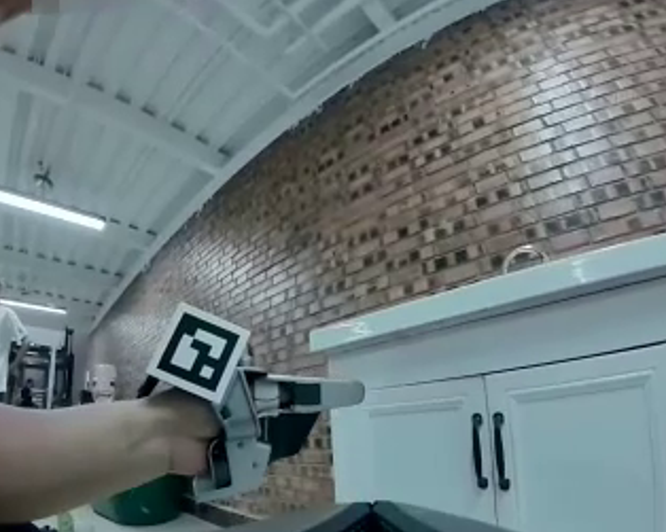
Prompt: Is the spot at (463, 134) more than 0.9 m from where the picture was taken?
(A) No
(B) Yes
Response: (B) Yes

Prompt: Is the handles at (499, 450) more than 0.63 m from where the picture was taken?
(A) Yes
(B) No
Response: (B) No

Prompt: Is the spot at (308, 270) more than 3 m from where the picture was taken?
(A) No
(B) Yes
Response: (A) No

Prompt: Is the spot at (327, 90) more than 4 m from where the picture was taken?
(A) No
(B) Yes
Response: (A) No

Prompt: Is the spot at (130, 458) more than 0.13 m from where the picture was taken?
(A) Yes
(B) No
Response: (A) Yes

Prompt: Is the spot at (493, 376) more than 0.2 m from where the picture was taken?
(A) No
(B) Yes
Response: (B) Yes

